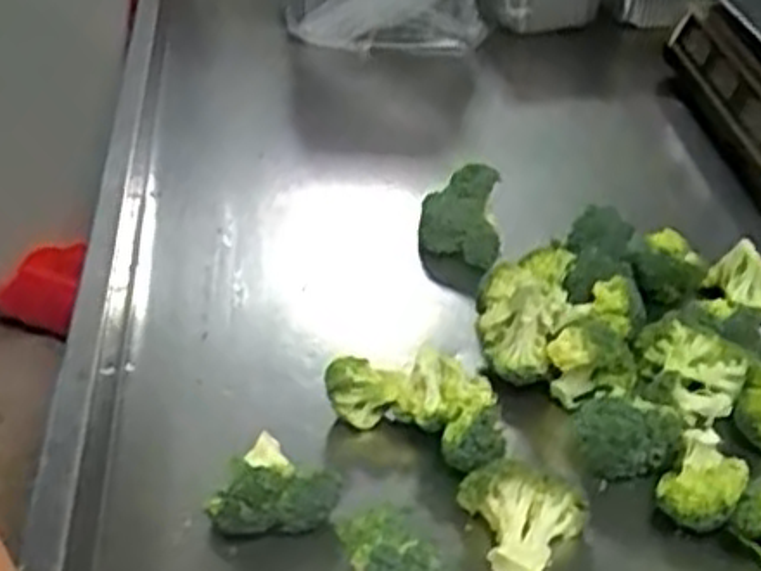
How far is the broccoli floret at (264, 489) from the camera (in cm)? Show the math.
Opposite edges: (231, 463), (326, 520)
True size ≈ 6.1 cm
Apparent size = √((326 − 231)² + (520 − 463)²) = 111 px
Focal length ≈ 1080 px
Depth = focal length × true size ÷ apparent size = 1080 × 6.1 ÷ 111 = 59.4 cm
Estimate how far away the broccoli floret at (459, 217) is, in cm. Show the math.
Opposite edges: (474, 163), (475, 269)
True size ≈ 8.2 cm
Apparent size = √((475 − 474)² + (269 − 163)²) = 106 px
Depth = focal length × true size ÷ apparent size = 1080 × 8.2 ÷ 106 = 83.5 cm
